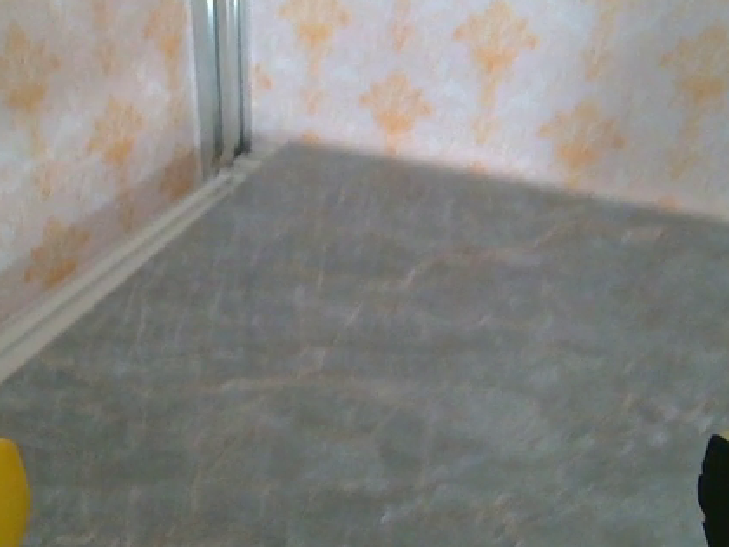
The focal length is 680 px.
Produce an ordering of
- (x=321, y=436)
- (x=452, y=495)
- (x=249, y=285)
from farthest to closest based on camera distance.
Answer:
(x=249, y=285), (x=321, y=436), (x=452, y=495)

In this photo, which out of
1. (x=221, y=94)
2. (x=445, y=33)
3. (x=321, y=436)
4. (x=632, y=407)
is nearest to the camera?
(x=321, y=436)

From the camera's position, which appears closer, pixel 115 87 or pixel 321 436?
pixel 321 436

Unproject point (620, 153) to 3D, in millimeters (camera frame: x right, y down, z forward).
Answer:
(185, -87, 490)

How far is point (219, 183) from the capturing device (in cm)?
49.8

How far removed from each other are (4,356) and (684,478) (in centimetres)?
30.7

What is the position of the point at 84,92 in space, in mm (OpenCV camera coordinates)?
(-182, -117, 430)

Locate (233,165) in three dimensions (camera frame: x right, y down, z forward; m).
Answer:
(-0.107, -0.088, 0.552)

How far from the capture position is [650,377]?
0.331 meters

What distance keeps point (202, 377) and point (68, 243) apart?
200 mm

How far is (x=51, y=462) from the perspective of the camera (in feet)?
0.886

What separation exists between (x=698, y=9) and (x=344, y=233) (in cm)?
27.0

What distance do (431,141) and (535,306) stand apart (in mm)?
206

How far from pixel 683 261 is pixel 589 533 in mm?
226

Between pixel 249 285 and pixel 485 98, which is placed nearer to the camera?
pixel 249 285

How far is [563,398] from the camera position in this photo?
0.316 metres

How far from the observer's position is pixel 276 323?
351 mm

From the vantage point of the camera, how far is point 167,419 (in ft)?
0.960

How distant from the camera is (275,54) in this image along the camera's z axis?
21.49 inches

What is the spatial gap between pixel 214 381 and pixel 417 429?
9.4 cm

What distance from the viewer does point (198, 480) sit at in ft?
0.875

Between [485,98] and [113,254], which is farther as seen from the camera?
[485,98]

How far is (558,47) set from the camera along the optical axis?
46.9 centimetres
